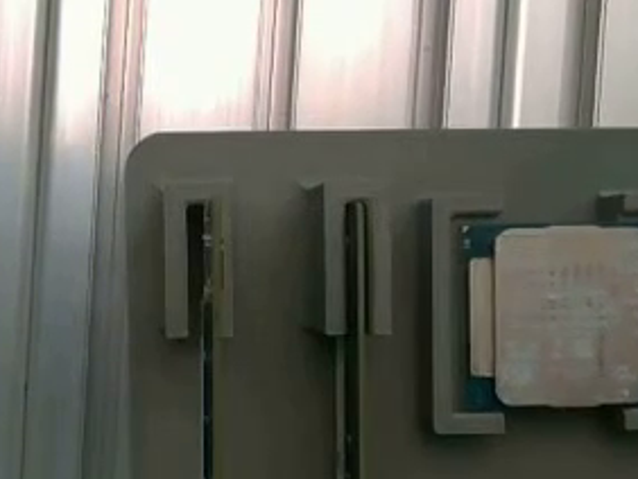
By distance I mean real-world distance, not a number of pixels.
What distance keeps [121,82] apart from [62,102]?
1.6 cm

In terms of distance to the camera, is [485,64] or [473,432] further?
[485,64]

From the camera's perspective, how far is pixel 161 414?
0.709ft

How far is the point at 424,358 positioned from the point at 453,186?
1.71 inches

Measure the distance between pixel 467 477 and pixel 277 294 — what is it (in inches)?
2.62

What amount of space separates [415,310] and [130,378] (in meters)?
0.072

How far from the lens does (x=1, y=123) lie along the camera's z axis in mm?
223

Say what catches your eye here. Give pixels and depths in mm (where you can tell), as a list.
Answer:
- ram [211, 376]
- square silvery processor [571, 315]: 223 mm

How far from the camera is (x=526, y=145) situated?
0.775 ft

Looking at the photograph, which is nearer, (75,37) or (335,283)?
(335,283)

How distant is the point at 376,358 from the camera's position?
225 millimetres

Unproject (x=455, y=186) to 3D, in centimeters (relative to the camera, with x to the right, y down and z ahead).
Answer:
(3.3, -1.3, 23.1)

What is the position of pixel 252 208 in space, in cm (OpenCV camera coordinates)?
(-1.7, -0.8, 22.3)

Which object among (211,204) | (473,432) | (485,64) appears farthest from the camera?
(485,64)

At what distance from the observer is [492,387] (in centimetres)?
22.3

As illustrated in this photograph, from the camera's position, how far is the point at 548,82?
0.816ft

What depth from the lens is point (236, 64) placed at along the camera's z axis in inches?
9.21

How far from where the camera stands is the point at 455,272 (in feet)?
0.725
